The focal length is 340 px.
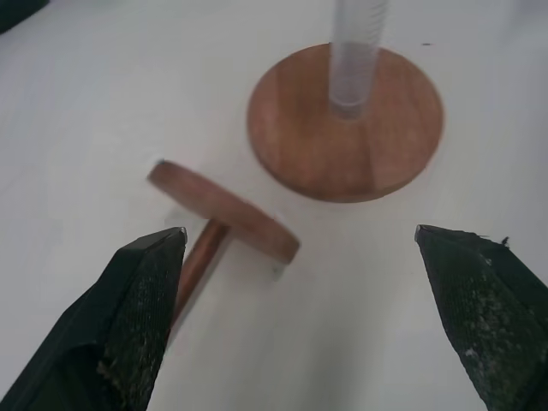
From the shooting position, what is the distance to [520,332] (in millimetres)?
61

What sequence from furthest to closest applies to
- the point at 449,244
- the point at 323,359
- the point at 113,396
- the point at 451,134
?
the point at 451,134
the point at 323,359
the point at 449,244
the point at 113,396

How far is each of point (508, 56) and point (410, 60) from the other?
0.238 feet

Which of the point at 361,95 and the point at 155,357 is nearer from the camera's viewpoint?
the point at 155,357

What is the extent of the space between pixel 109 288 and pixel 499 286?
0.077 m

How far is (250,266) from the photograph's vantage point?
219 millimetres

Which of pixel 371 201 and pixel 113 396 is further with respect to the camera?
pixel 371 201

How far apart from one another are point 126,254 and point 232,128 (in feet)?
0.671

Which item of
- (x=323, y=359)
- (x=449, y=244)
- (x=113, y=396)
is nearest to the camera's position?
(x=113, y=396)

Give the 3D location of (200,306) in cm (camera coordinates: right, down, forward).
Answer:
(-4.6, 6.3, 21.3)

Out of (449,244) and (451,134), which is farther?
(451,134)

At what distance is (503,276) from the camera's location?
67 mm

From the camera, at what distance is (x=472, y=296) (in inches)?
2.95

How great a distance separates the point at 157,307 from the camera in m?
0.079

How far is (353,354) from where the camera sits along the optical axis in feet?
0.626

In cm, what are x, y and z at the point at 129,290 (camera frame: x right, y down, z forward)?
(-2.8, 1.6, 6.6)

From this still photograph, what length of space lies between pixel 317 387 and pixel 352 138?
0.159 metres

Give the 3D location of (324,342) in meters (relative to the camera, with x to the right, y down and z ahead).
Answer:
(0.029, 0.079, 0.196)

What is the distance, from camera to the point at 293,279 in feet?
0.696

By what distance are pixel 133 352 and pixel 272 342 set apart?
0.477 ft

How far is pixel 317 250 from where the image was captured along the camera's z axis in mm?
218

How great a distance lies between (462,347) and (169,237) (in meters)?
0.077

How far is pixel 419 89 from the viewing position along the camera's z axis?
24.6 cm
